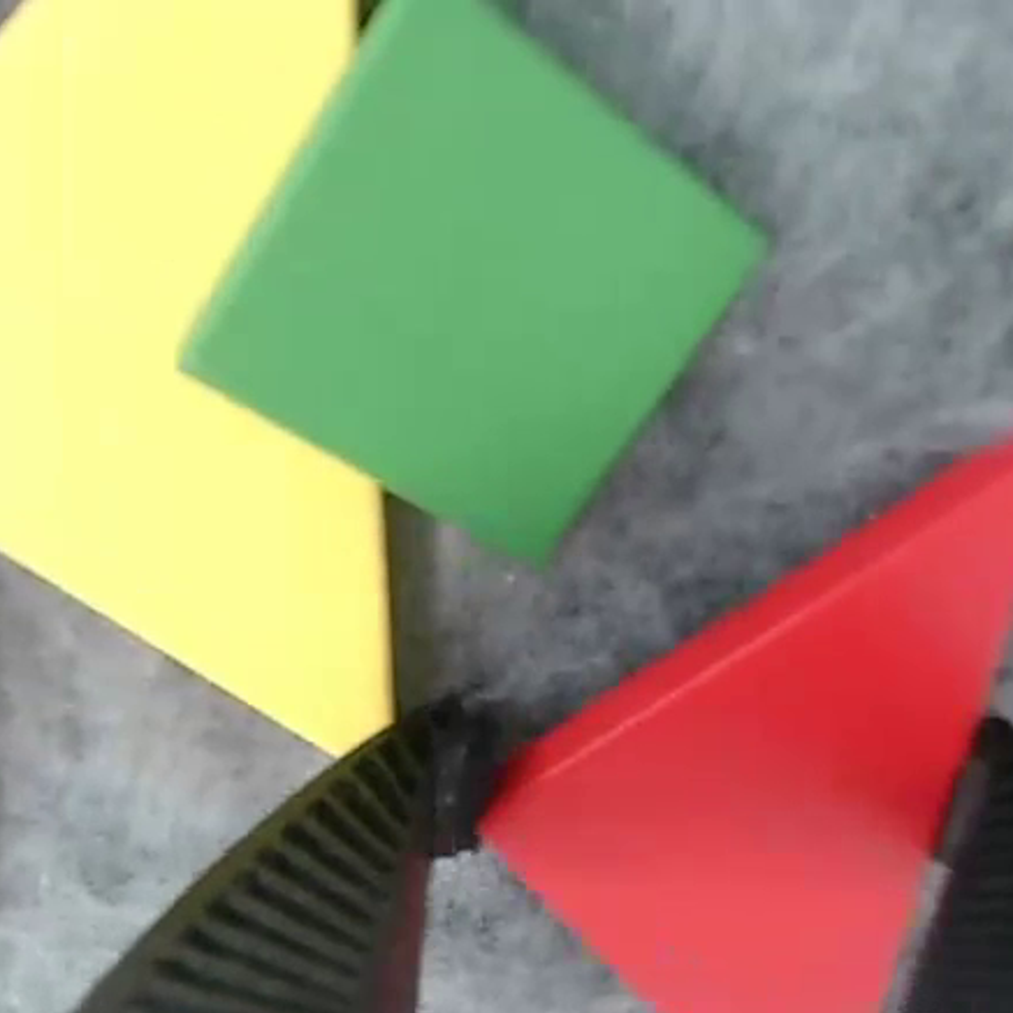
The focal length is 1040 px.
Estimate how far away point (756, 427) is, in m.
0.103
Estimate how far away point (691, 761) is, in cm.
10.5
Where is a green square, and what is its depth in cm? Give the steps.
Location: (478, 265)
Opposite edges: (292, 160), (671, 384)
Size in the image = sqrt((671 - 292)**2 + (384 - 160)**2) = 440 px
Physical size ~ 3.6 cm
Depth = focal length * physical size / size in the image = 1040 * 3.6 / 440 = 8.5 cm
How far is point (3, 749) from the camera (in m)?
0.119
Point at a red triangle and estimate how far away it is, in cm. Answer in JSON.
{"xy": [768, 698], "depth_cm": 10.2}
